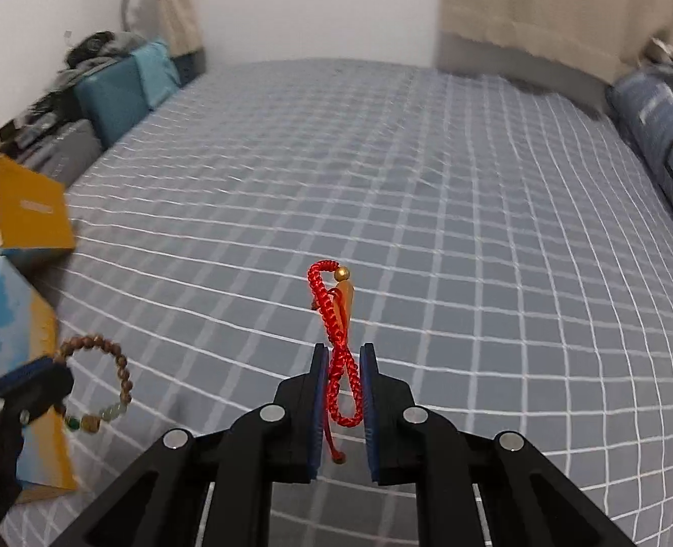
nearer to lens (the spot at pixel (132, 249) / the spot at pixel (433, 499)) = spot at pixel (433, 499)
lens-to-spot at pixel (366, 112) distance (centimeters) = 63.9
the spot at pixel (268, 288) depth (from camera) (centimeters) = 31.9
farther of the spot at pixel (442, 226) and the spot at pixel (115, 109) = spot at pixel (115, 109)
